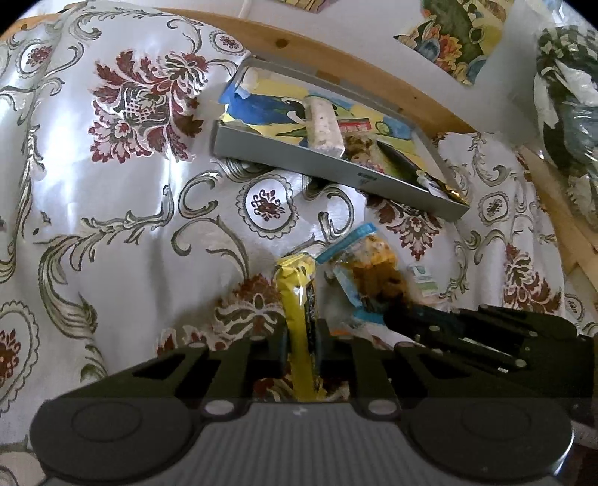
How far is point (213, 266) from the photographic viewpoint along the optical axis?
0.217 metres

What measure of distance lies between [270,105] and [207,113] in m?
0.113

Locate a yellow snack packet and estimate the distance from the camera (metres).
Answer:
[299, 299], 0.130 metres

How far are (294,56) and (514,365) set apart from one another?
0.534 meters

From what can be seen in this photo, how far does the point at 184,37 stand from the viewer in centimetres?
25.4

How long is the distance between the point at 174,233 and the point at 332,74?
1.394 feet

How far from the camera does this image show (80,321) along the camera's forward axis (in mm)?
121

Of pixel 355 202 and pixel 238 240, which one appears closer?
pixel 238 240

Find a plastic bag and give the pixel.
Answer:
(568, 112)

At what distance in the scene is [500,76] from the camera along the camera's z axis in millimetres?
457

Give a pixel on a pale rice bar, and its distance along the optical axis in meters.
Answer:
[323, 125], 0.318 meters

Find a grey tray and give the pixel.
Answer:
(336, 168)

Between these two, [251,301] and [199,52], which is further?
[199,52]

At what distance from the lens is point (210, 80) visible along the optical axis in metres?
0.280

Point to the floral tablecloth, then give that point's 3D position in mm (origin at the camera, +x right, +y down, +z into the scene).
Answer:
[112,206], at (-153, -43, 184)

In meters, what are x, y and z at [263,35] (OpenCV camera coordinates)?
(-0.067, -0.396, 0.369)

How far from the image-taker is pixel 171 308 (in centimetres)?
17.9

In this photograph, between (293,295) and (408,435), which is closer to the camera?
(408,435)

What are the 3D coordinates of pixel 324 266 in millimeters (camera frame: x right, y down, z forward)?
(22, 7, 265)

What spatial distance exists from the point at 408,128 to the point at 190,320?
1.735 feet

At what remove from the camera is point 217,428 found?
5.0 centimetres

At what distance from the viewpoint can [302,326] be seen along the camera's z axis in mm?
128
